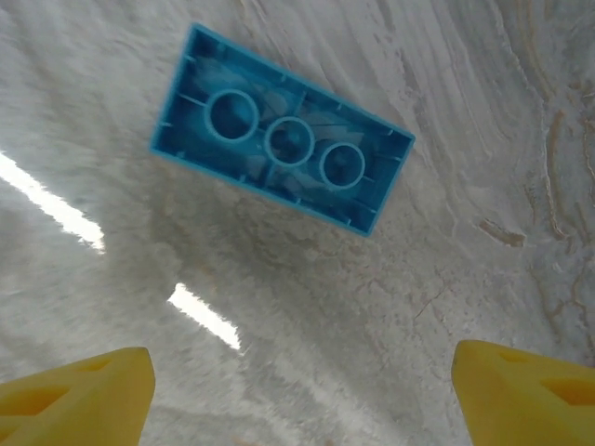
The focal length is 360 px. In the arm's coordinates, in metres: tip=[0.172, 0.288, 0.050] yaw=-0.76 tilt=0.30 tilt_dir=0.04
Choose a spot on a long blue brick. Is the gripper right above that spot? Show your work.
Long blue brick: at (284, 139)
Going straight down, the gripper lands at: (279, 300)
Error right in the image ≈ 0.000 m
Error up in the image ≈ 0.055 m
Image right, in the arm's axes = (cos(yaw), sin(yaw)) = (cos(-0.76), sin(-0.76)) = (0.725, -0.689)
Image up, in the arm's axes = (-sin(yaw), cos(yaw)) = (0.689, 0.725)
Move = error right × image right + error up × image up = 0.000 × (0.725, -0.689) + 0.055 × (0.689, 0.725) = (0.038, 0.040) m
Target = tip + move = (0.172, 0.288) + (0.038, 0.040) = (0.210, 0.328) m
Distance to move = √(0.038² + 0.040²) = 0.055 m
Lined up (within 0.02 m)? 0.055 ≥ 0.02, so no
